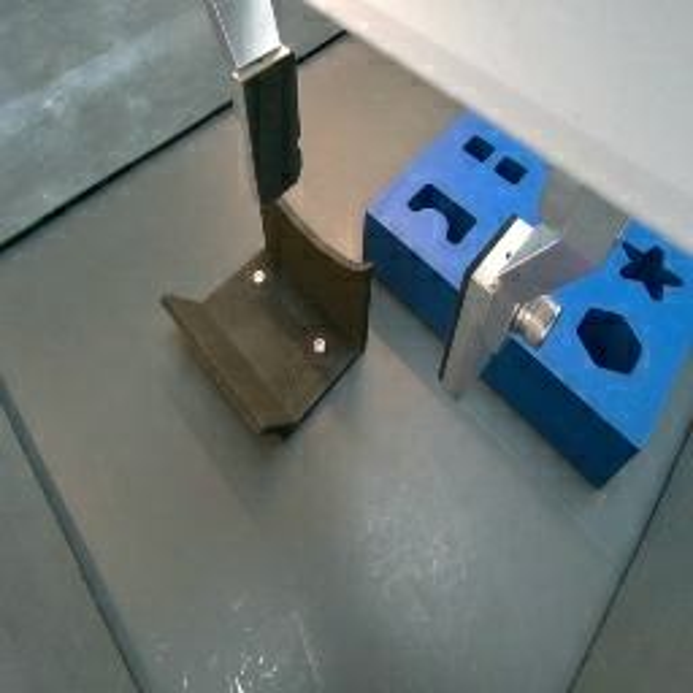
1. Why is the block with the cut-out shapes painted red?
It isn't red; the block with the cut-outs is blue.
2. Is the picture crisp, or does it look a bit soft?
It looks a bit soft and low in resolution, though the main objects are still easy to make out.
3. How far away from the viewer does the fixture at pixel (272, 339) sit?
Roughly 338 mm
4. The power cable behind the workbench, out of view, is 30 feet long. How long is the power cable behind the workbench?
30 feet
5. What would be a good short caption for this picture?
Gripper above a dark bracket and shape-sorting block
